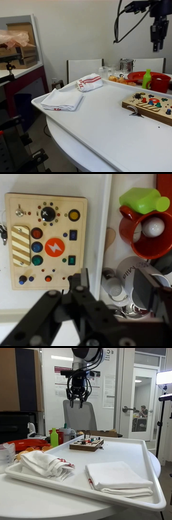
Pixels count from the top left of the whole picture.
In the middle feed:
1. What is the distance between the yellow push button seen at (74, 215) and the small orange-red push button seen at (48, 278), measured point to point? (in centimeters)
14.1
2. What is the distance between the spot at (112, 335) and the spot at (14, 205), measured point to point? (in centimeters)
29.9
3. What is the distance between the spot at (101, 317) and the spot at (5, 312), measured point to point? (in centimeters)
40.0
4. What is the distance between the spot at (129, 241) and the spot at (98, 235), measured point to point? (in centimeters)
6.7
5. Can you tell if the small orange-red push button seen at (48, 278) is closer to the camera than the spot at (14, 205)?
no
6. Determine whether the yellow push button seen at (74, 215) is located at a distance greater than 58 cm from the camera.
no
